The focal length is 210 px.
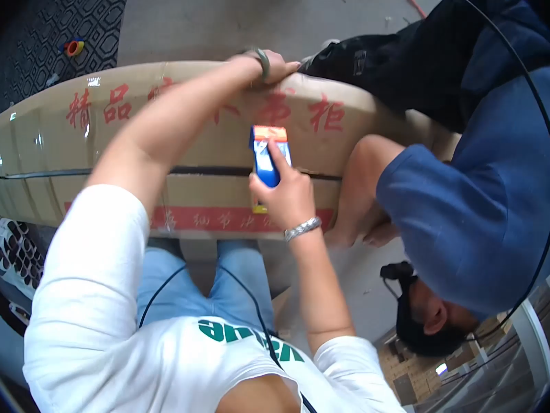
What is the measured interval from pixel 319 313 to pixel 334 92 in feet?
1.29

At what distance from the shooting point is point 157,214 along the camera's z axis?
43.4 cm

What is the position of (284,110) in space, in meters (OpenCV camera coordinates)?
(0.017, -0.177, 0.363)

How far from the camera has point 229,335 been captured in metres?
0.23

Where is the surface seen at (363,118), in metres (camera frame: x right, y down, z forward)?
(0.187, -0.187, 0.393)

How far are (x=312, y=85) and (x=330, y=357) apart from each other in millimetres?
454

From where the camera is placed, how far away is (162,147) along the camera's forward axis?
0.662 feet

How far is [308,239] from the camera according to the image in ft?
0.97

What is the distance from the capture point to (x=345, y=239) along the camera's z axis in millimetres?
524

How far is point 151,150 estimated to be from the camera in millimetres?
190

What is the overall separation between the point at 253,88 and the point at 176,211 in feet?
0.99

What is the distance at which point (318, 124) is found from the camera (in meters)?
0.39

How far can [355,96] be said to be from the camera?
37.0cm

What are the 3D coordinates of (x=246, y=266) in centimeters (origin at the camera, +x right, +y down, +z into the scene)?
(-7.6, 15.5, 53.6)

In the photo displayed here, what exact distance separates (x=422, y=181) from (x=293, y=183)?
180 millimetres

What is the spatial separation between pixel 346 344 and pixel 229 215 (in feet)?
1.15

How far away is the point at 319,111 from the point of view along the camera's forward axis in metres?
0.37

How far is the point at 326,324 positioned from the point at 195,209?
350mm
